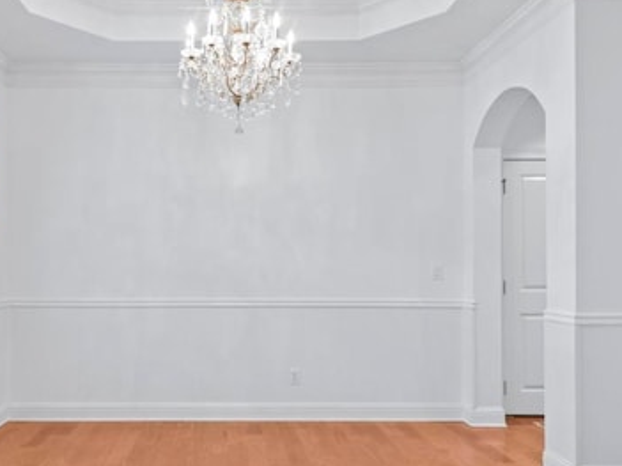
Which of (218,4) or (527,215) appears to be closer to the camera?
(218,4)

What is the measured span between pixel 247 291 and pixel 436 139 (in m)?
2.09

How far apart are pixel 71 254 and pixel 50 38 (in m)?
1.76

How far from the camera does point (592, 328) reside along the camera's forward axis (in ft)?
14.0

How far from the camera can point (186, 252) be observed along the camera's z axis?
591 centimetres

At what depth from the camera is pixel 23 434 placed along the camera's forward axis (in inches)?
203

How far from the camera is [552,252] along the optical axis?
15.3ft

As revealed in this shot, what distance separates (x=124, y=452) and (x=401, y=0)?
3.81 metres

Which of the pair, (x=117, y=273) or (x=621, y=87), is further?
(x=117, y=273)

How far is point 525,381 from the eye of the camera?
20.7 feet

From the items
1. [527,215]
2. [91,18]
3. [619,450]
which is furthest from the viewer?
[527,215]

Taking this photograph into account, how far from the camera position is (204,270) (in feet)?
19.4

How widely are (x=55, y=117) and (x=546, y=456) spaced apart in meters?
4.60

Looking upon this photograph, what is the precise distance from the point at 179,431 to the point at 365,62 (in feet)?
11.3

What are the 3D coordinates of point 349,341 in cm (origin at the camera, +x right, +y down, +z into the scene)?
(33, 93, 601)

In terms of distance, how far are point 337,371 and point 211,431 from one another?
1.23m

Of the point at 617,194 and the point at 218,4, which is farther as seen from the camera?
the point at 218,4

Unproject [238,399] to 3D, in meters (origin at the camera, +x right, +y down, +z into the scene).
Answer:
(-0.62, 1.43, 5.87)

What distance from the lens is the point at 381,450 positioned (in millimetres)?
4996

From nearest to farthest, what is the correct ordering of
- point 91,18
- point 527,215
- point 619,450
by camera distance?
point 619,450, point 91,18, point 527,215

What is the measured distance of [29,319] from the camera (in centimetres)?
572

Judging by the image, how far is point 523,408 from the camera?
247 inches

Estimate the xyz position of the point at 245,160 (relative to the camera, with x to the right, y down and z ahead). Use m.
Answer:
(-0.57, -0.62, 6.01)
